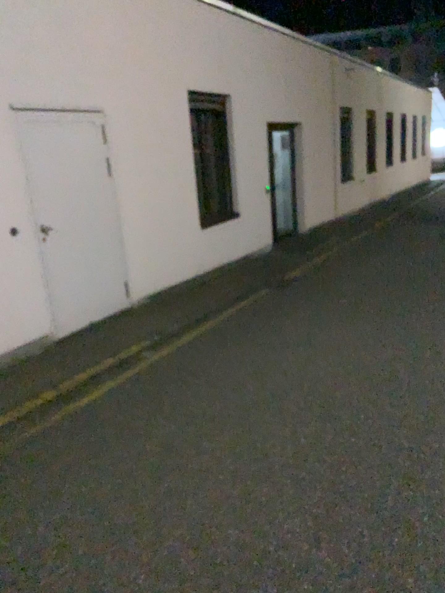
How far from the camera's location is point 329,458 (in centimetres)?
256

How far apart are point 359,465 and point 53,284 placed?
3.20m

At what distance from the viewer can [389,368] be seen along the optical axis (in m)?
3.55

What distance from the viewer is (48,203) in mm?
4469

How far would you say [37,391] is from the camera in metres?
3.68

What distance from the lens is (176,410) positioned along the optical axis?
3256 mm

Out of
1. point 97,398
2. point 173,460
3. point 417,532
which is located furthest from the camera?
point 97,398

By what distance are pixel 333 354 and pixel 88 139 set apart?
3.12 m

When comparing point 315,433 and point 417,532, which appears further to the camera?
point 315,433

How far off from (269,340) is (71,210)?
7.29 ft

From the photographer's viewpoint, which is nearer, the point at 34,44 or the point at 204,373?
the point at 204,373

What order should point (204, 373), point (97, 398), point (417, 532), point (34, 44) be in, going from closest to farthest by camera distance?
point (417, 532) → point (97, 398) → point (204, 373) → point (34, 44)

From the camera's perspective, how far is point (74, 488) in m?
2.52

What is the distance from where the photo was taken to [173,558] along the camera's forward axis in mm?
2002

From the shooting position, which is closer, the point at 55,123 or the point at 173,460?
the point at 173,460

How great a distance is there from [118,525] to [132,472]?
0.40 metres

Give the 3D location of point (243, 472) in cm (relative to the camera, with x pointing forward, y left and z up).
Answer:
(251, -11, -92)

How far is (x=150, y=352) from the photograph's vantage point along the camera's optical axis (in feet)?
14.1

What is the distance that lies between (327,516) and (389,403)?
3.65ft

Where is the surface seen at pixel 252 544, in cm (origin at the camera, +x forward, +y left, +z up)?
(203, -13, -104)

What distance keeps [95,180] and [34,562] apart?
371 cm

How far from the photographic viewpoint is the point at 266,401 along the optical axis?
10.7 ft

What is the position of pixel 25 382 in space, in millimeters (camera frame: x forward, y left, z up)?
(3832, 1512, -712)
